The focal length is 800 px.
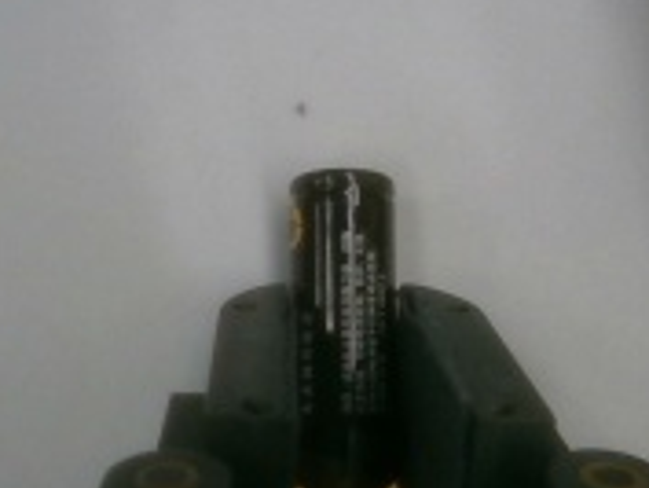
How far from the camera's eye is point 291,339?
82 mm

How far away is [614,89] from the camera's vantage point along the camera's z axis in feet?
0.393

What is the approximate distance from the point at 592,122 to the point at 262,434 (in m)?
0.075

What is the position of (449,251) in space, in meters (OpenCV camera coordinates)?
(0.017, 0.001, 0.114)

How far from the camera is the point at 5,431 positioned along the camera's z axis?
0.106 m

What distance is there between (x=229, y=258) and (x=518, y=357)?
43 mm

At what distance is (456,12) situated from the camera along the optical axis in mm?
120

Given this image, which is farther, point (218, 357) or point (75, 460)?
point (75, 460)

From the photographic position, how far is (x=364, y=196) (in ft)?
0.285

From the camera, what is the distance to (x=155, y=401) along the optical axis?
10.8 centimetres

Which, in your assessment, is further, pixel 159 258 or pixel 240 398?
pixel 159 258

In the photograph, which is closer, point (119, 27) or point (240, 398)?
point (240, 398)

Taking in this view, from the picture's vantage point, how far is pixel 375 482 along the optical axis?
3.28 inches

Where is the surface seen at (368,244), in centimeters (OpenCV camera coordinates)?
(0.5, 0.0, 8.6)

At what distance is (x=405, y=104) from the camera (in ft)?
0.384

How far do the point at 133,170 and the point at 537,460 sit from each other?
0.070 meters

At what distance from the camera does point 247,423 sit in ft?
0.220

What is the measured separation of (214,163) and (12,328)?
37 millimetres

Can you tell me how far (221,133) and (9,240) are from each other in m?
0.034

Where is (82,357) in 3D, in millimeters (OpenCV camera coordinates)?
(-34, 16, 108)
